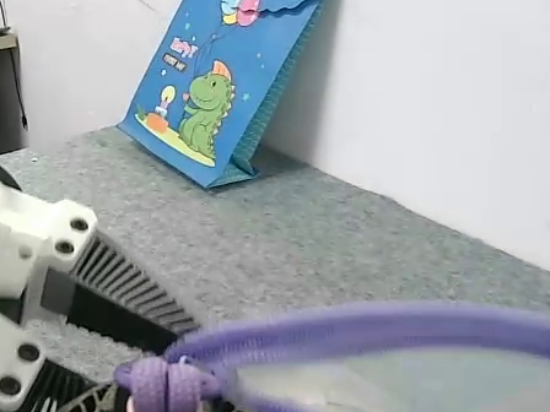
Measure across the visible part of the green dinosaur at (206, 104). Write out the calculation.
Physical span ≈ 10.3 cm
Endpoints: (193, 149), (220, 61)
Span in the image = √((220 - 193)² + (149 - 61)²) = 92 px
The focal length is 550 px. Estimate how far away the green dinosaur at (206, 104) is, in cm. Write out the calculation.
Distance from the camera = focal length × physical span / span in the image = 550 × 10.3 / 92 = 61.6 cm
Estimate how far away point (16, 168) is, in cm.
66.6
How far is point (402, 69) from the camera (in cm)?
55.4
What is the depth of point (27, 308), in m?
0.174
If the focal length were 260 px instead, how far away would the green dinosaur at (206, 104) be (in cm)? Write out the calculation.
Distance from the camera = focal length × physical span / span in the image = 260 × 10.3 / 92 = 29.1 cm
